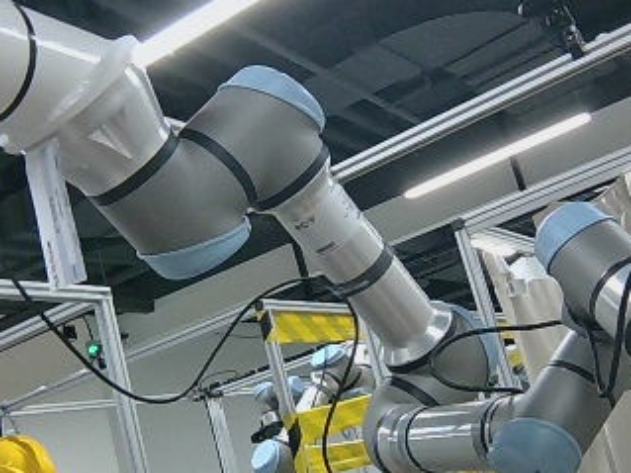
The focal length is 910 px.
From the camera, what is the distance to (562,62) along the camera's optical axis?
152.8 cm

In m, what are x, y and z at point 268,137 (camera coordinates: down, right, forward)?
(-0.107, -0.051, 1.011)

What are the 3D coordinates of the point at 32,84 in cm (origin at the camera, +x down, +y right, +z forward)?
(-13.5, -25.1, 84.0)

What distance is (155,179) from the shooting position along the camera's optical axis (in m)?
0.939

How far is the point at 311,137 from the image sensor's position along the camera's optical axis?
3.420ft

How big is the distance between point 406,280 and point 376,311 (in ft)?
0.183

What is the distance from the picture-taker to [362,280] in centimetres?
110.9

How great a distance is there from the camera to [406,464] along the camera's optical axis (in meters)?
1.058

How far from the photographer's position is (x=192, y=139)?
3.280 feet

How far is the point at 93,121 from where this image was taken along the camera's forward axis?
88.8 cm

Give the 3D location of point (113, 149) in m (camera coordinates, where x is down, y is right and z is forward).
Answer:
(-0.084, -0.196, 0.911)

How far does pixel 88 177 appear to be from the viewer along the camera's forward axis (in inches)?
36.39

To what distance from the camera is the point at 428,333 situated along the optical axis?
3.705 feet
